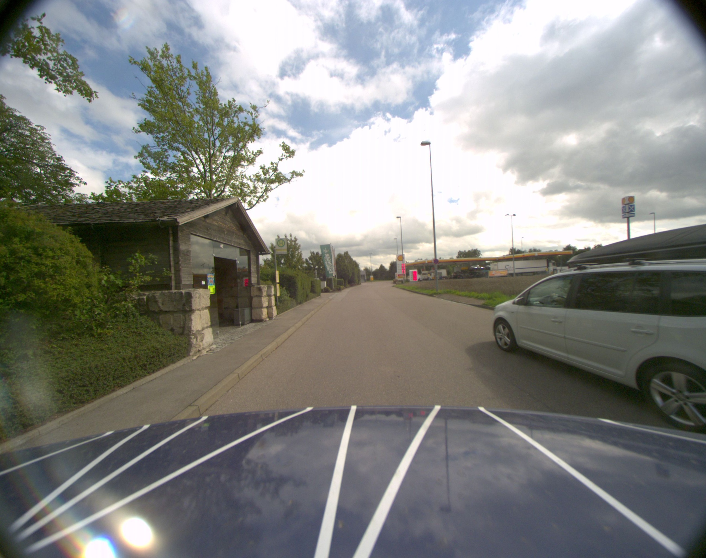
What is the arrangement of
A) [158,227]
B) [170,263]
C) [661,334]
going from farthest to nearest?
1. [170,263]
2. [158,227]
3. [661,334]

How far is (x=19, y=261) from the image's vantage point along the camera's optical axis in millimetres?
2466

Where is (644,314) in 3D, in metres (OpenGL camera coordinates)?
(3.12, -0.35, -2.67)

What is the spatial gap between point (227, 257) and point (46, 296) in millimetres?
6972

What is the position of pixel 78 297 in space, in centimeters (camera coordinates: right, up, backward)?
(-319, -18, -287)

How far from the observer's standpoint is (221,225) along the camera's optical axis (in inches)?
269

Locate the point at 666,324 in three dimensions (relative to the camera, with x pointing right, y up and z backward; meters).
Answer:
(3.39, -0.46, -2.69)

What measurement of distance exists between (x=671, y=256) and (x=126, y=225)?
27.3ft

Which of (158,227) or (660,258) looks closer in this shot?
(660,258)

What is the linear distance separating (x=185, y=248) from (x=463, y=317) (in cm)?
978

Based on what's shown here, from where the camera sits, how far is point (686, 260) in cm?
275

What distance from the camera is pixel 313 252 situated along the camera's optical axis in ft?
145

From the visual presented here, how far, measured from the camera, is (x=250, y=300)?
881 cm

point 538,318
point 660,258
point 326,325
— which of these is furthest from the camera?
point 326,325

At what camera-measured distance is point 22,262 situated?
8.05 ft

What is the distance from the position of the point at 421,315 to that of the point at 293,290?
651 cm

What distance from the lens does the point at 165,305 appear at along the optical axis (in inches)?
176

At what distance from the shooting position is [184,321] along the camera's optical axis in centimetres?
453

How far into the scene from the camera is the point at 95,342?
356 cm

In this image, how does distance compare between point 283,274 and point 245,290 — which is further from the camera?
point 283,274

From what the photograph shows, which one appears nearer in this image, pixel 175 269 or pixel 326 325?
pixel 175 269

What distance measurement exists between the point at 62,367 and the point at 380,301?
51.9 feet

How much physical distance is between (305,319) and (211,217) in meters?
5.30
